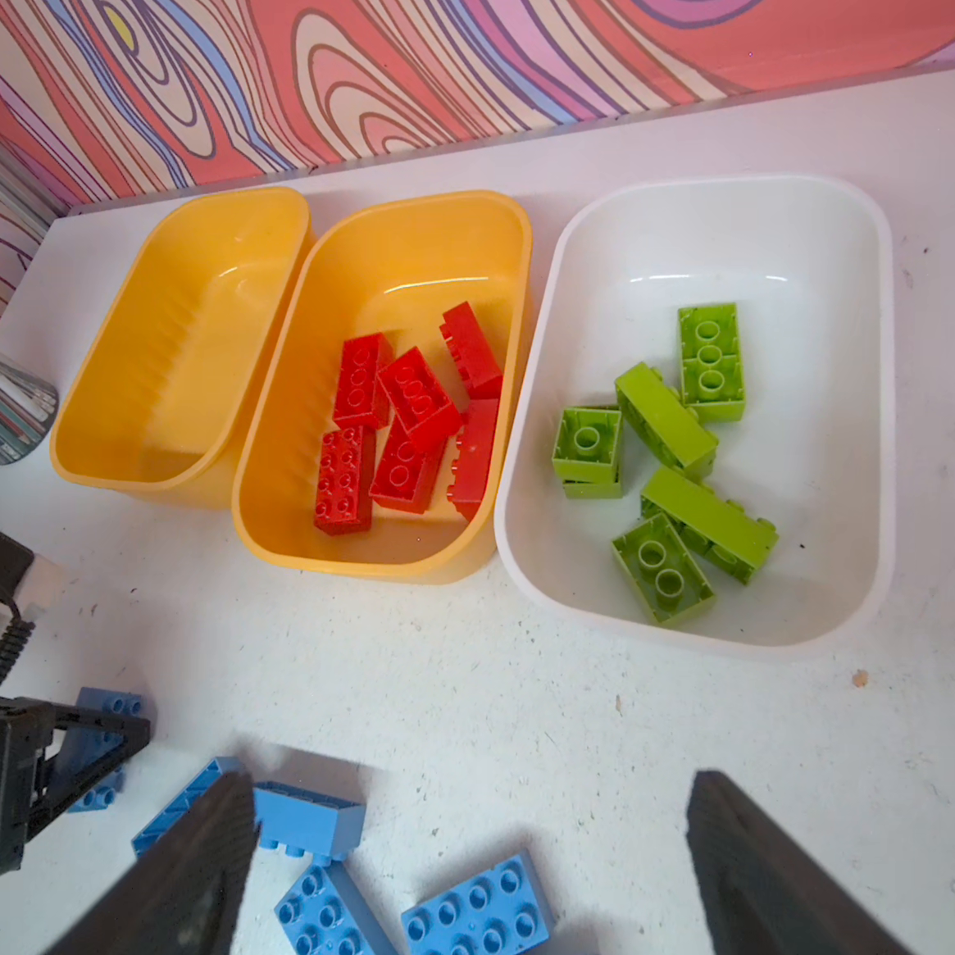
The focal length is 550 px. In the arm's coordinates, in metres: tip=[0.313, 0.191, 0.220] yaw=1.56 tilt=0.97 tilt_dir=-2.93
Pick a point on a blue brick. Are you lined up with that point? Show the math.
Blue brick: at (470, 929)
Spot straight below the gripper: (589, 789)
Error right in the picture ≈ -0.056 m
Error up in the picture ≈ -0.053 m
Picture right, in the arm's axes = (cos(yaw), sin(yaw)) = (cos(1.56), sin(1.56)) = (0.011, 1.000)
Picture up, in the arm's axes = (-sin(yaw), cos(yaw)) = (-1.000, 0.011)
Move = error right · picture right + error up · picture up = -0.056 · (0.011, 1.000) + (-0.053) · (-1.000, 0.011) = (0.052, -0.057) m
New position = tip + move = (0.313, 0.191) + (0.052, -0.057) = (0.365, 0.134) m
Length of the move = √(0.052² + (-0.057)²) = 0.077 m
Lined up (within 0.02 m)? 0.077 ≥ 0.02, so no
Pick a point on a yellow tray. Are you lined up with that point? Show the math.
Yellow tray: at (416, 256)
Spot straight below the gripper: (589, 789)
Error right in the picture ≈ -0.088 m
Error up in the picture ≈ 0.329 m
Picture right, in the arm's axes = (cos(yaw), sin(yaw)) = (cos(1.56), sin(1.56)) = (0.011, 1.000)
Picture up, in the arm's axes = (-sin(yaw), cos(yaw)) = (-1.000, 0.011)
Move = error right · picture right + error up · picture up = -0.088 · (0.011, 1.000) + 0.329 · (-1.000, 0.011) = (-0.330, -0.084) m
New position = tip + move = (0.313, 0.191) + (-0.330, -0.084) = (-0.017, 0.107) m
Length of the move = √((-0.330)² + (-0.084)²) = 0.341 m
Lined up (within 0.02 m)? 0.341 ≥ 0.02, so no
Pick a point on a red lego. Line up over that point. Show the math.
Red lego: at (344, 512)
Spot straight below the gripper: (589, 789)
Error right in the picture ≈ -0.133 m
Error up in the picture ≈ 0.145 m
Picture right, in the arm's axes = (cos(yaw), sin(yaw)) = (cos(1.56), sin(1.56)) = (0.011, 1.000)
Picture up, in the arm's axes = (-sin(yaw), cos(yaw)) = (-1.000, 0.011)
Move = error right · picture right + error up · picture up = -0.133 · (0.011, 1.000) + 0.145 · (-1.000, 0.011) = (-0.146, -0.131) m
New position = tip + move = (0.313, 0.191) + (-0.146, -0.131) = (0.167, 0.060) m
Length of the move = √((-0.146)² + (-0.131)²) = 0.196 m
Already lined up (within 0.02 m)? 0.196 ≥ 0.02, so no
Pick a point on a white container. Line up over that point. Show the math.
White container: at (782, 246)
Spot straight below the gripper: (589, 789)
Error right in the picture ≈ 0.144 m
Error up in the picture ≈ 0.266 m
Picture right, in the arm's axes = (cos(yaw), sin(yaw)) = (cos(1.56), sin(1.56)) = (0.011, 1.000)
Picture up, in the arm's axes = (-sin(yaw), cos(yaw)) = (-1.000, 0.011)
Move = error right · picture right + error up · picture up = 0.144 · (0.011, 1.000) + 0.266 · (-1.000, 0.011) = (-0.264, 0.147) m
New position = tip + move = (0.313, 0.191) + (-0.264, 0.147) = (0.049, 0.338) m
Length of the move = √((-0.264)² + 0.147²) = 0.302 m
Already lined up (within 0.02 m)? 0.302 ≥ 0.02, so no
